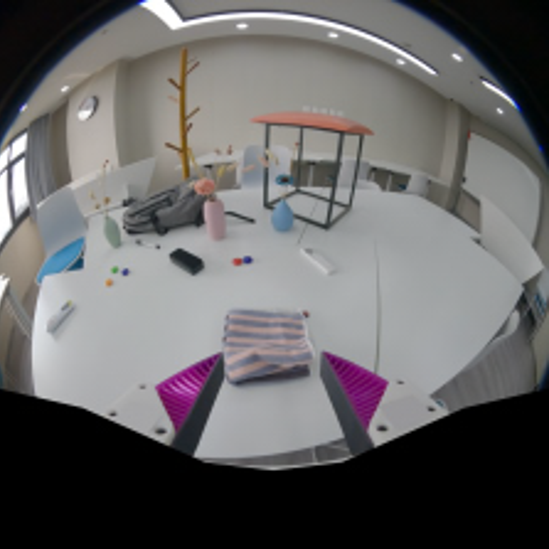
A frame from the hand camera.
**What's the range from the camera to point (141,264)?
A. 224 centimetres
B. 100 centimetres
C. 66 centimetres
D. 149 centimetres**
C.

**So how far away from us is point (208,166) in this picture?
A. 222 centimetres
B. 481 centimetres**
A.

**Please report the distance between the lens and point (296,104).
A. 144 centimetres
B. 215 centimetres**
B.

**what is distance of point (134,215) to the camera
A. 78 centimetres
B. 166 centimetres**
A.

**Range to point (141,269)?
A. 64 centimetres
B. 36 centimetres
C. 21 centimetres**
A.

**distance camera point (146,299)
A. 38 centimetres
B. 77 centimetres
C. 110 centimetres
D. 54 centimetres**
D.

